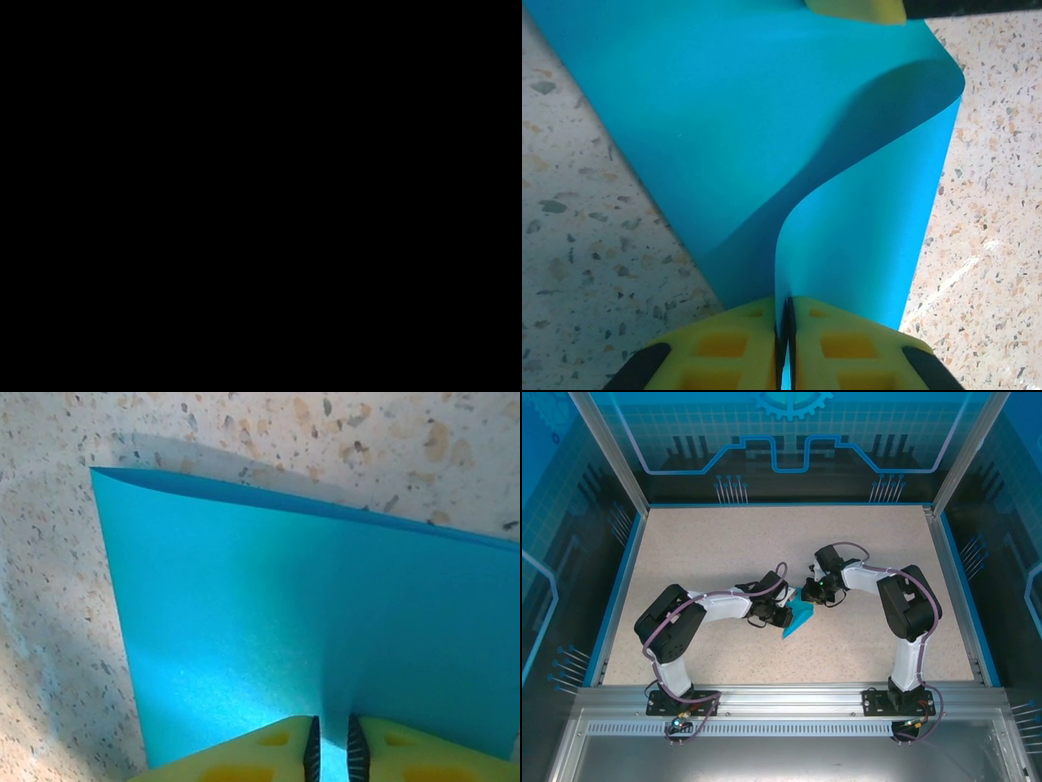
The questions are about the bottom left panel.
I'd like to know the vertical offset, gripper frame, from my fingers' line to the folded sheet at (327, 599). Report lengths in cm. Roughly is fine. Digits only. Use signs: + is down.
-3

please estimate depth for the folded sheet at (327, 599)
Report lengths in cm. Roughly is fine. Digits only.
8

